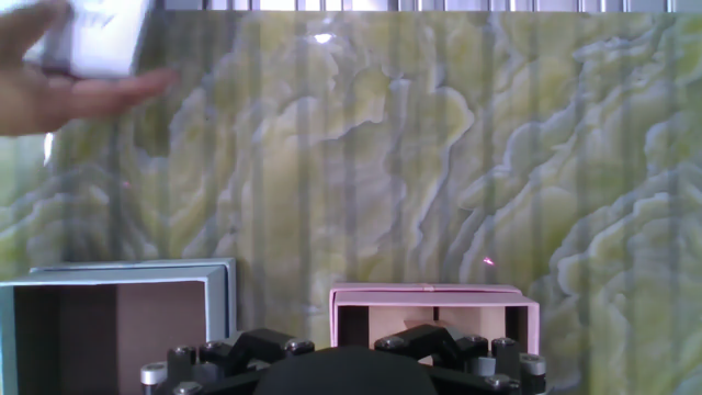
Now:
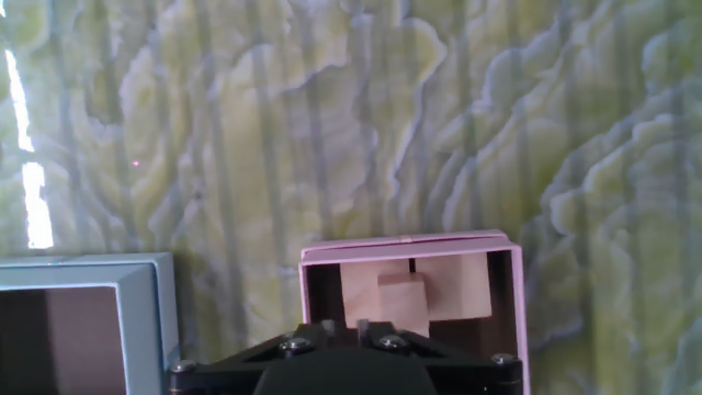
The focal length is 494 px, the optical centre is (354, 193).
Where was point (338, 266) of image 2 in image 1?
[367, 308]
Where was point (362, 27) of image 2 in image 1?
[400, 91]
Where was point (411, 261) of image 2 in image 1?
[436, 310]
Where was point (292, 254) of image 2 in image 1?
[316, 292]
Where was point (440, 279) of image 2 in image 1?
[461, 328]
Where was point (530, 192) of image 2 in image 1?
[540, 253]
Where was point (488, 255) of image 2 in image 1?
[506, 309]
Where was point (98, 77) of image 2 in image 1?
[150, 111]
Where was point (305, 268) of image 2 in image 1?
[338, 308]
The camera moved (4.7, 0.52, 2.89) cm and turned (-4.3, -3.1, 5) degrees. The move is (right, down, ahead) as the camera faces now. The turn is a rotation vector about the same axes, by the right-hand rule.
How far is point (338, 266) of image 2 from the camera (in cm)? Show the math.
Same point in image 1: (367, 308)
Lens distortion: small
With the camera's turn undone = (367, 308) rotated by (4.3, 3.1, -5) degrees = (402, 267)
Parallax in x = 402 - 338 = 64 px
Pixels from centre = 402 - 354 = 48 px
Depth = (focal length * move right - pixels from centre * move ahead) / parallax = (494 * 4.7 - 48 * 2.89) / 64 = (2321.8 - 138.72) / 64 = 2183.08 / 64 = 34.1 cm
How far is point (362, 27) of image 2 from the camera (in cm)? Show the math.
Same point in image 1: (400, 91)
Lens distortion: small
With the camera's turn undone = (400, 91) rotated by (4.3, 3.1, -5) degrees = (417, 46)
Parallax in x = 417 - 362 = 55 px
Pixels from centre = 417 - 354 = 63 px
Depth = (focal length * move right - pixels from centre * move ahead) / parallax = (494 * 4.7 - 63 * 2.89) / 55 = (2321.8 - 182.07) / 55 = 2139.73 / 55 = 38.9 cm
